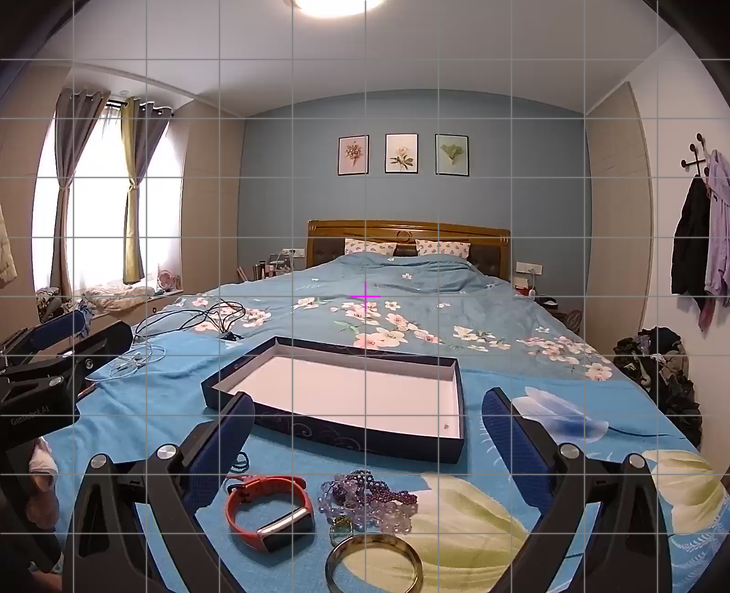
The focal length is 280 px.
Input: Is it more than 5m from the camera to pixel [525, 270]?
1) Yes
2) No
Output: 2) No
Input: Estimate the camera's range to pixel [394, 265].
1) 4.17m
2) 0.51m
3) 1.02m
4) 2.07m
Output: 4) 2.07m
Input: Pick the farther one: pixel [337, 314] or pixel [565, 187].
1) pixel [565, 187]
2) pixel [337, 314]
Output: 1) pixel [565, 187]
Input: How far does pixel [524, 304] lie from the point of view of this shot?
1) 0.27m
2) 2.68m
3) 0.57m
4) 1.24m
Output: 4) 1.24m
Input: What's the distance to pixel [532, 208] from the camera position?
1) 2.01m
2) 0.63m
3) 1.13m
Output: 1) 2.01m
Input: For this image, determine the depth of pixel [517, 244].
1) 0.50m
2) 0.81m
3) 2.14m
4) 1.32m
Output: 3) 2.14m
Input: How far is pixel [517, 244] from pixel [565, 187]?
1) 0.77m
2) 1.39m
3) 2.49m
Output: 1) 0.77m
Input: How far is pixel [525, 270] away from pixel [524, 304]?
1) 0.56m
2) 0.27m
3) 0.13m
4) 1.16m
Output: 4) 1.16m
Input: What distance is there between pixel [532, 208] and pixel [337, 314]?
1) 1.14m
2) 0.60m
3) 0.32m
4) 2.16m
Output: 4) 2.16m
